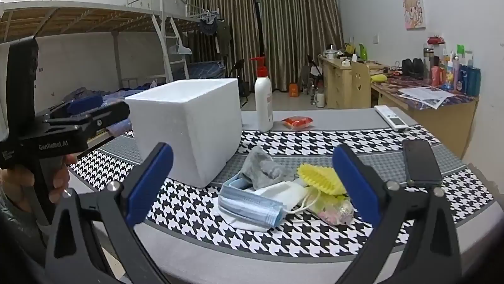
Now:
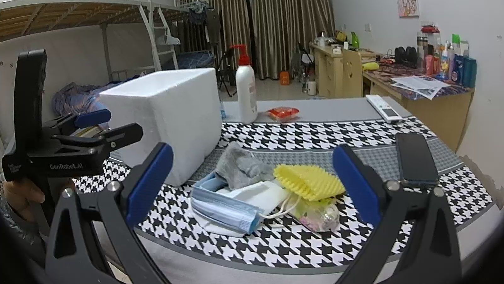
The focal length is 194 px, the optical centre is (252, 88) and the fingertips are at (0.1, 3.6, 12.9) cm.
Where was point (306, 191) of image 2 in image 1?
[326, 187]
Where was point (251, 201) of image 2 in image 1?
[275, 198]
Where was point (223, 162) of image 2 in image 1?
[248, 164]
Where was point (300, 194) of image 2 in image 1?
[321, 189]
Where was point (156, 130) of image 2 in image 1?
[186, 134]
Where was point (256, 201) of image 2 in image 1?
[280, 198]
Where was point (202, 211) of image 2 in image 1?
[229, 209]
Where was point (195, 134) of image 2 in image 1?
[219, 139]
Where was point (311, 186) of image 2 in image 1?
[331, 181]
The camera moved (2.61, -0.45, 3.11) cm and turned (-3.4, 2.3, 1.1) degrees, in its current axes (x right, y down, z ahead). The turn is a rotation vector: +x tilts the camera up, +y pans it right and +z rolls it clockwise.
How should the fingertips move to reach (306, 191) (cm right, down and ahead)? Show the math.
Same point in image 1: (326, 187)
Lens distortion: too large to triangulate
Depth by eye ≈ 17.5 cm
Right of the camera ≈ 5.6 cm
Down from the camera ≈ 10.7 cm
Offset = (right, down, depth) − fingertips = (5.6, 10.7, 17.5) − (0.1, 3.6, 12.9) = (5.5, 7.1, 4.6) cm
Between the fingers? no
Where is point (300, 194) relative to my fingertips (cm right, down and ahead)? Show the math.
Same point in image 1: (321, 189)
Lens distortion: too large to triangulate
Depth by eye ≈ 17.4 cm
Right of the camera ≈ 4.9 cm
Down from the camera ≈ 10.9 cm
Offset = (right, down, depth) − fingertips = (4.9, 10.9, 17.4) − (0.1, 3.6, 12.9) = (4.8, 7.3, 4.5) cm
Between the fingers? no
